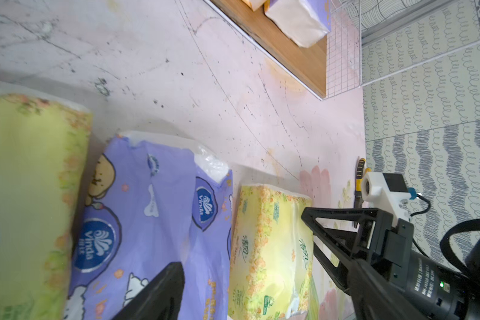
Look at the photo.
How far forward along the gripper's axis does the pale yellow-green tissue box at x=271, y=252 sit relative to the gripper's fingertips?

7.7 cm

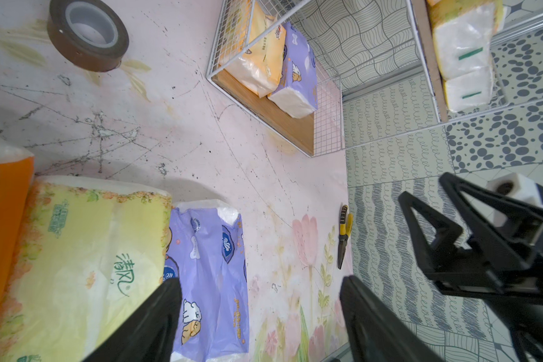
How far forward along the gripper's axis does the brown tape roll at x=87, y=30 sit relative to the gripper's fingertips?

17.0 cm

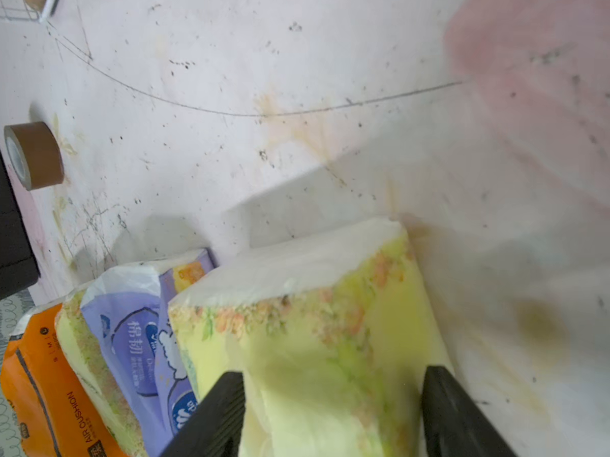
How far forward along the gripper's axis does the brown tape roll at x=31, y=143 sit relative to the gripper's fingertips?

21.7 cm

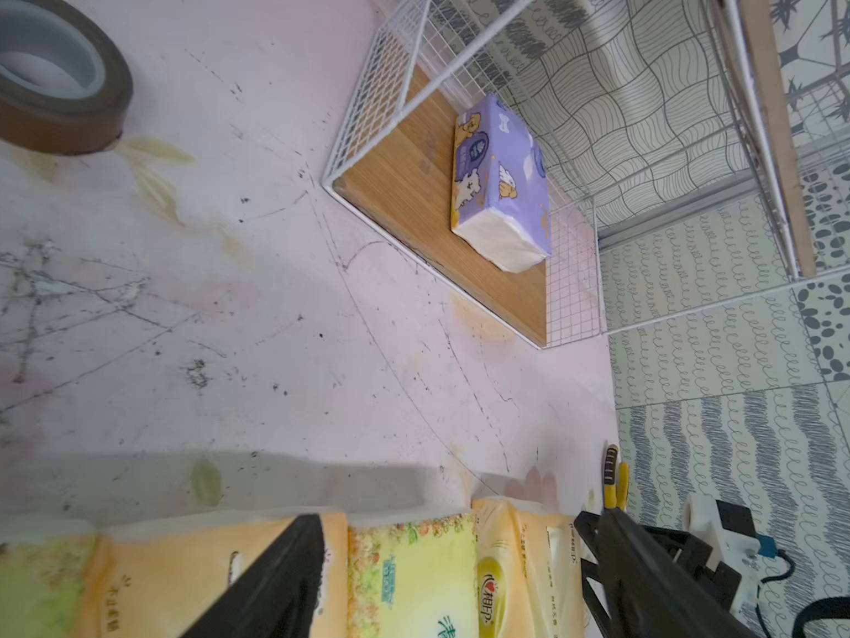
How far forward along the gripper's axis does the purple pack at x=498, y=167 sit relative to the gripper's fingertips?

29.4 cm

